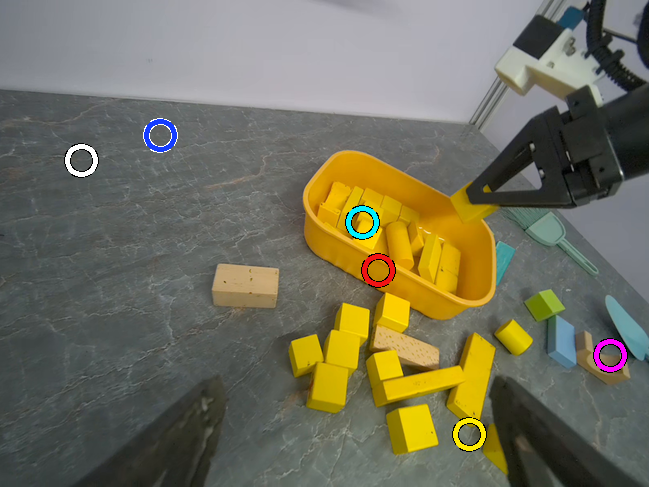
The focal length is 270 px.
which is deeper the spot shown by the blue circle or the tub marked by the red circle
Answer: Of the pair the spot shown by the blue circle and the tub marked by the red circle, the one farther out is the spot shown by the blue circle.
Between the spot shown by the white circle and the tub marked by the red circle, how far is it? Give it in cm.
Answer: From the tub marked by the red circle to the spot shown by the white circle it is 37.7 cm.
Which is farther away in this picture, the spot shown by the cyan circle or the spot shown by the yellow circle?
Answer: Between the spot shown by the cyan circle and the spot shown by the yellow circle, the one lying at greater depth is the spot shown by the cyan circle.
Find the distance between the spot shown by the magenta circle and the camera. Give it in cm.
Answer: The depth at the spot shown by the magenta circle is 33.0 cm.
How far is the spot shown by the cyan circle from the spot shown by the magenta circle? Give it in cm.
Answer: A string stretched from the spot shown by the cyan circle to the spot shown by the magenta circle would measure 37.0 cm.
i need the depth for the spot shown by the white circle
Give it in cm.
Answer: In this image, the depth of the spot shown by the white circle is roughly 35.8 cm.
